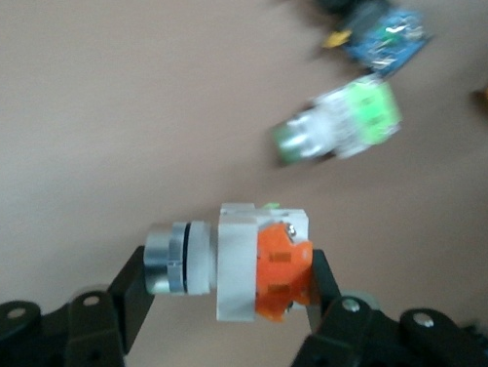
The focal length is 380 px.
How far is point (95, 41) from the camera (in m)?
0.23
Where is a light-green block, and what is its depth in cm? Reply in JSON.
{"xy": [344, 122], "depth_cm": 20.6}
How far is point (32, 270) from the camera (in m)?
0.24
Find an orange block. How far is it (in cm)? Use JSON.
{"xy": [281, 270], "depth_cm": 13.4}
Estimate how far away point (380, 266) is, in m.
0.25
